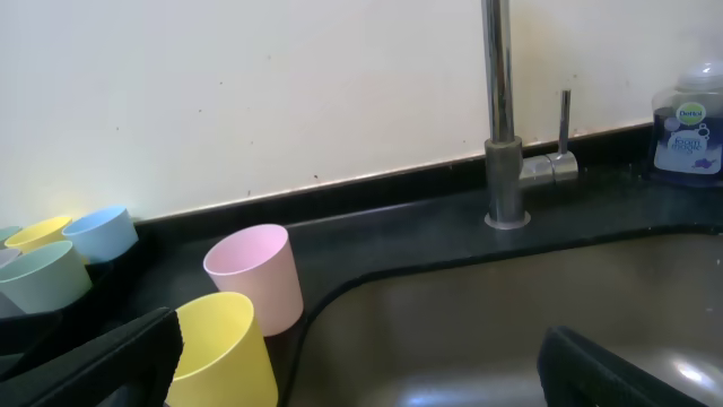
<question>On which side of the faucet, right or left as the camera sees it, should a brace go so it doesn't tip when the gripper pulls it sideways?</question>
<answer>left</answer>
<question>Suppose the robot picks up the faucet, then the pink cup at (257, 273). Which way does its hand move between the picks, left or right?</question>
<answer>left</answer>
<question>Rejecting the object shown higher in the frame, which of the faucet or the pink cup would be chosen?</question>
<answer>the pink cup</answer>
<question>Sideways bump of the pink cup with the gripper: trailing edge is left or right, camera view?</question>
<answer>right</answer>
